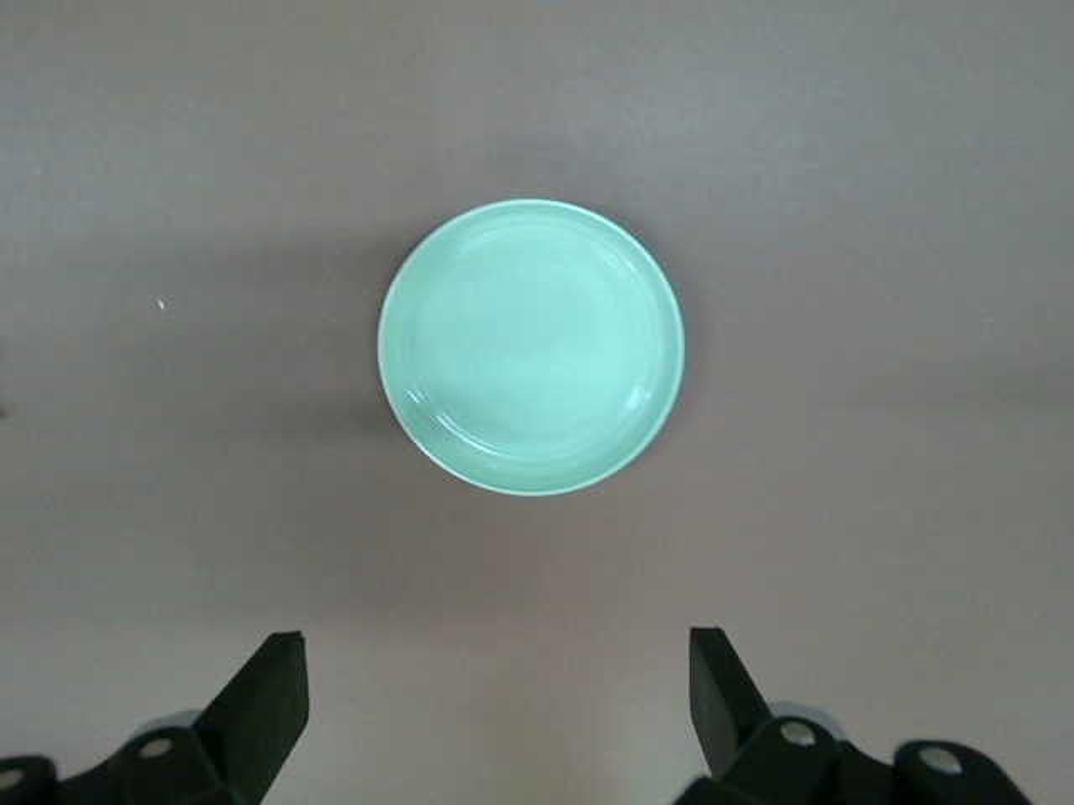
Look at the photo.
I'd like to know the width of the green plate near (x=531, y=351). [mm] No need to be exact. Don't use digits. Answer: one hundred ninety-seven millimetres
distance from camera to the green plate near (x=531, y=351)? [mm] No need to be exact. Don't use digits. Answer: four hundred forty millimetres
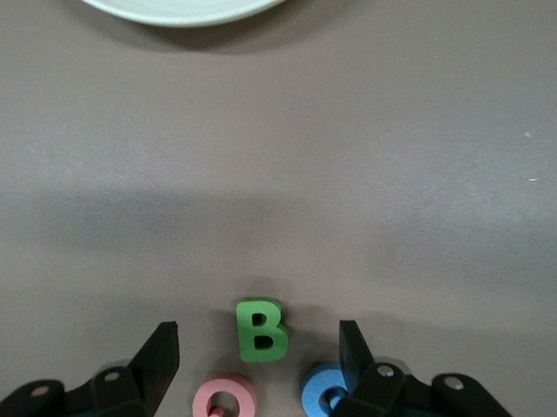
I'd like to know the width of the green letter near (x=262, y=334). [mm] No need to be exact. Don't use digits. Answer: twenty-three millimetres
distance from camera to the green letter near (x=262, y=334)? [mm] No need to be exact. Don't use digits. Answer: one hundred sixty-nine millimetres
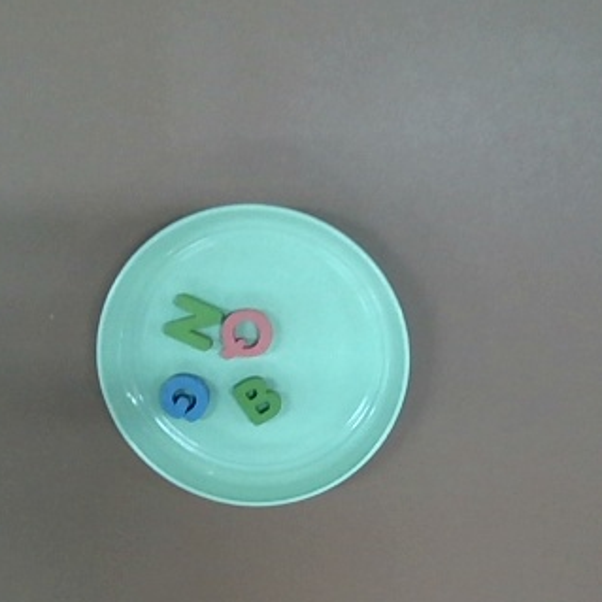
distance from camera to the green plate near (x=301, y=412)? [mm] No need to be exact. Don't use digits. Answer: four hundred ninety-three millimetres
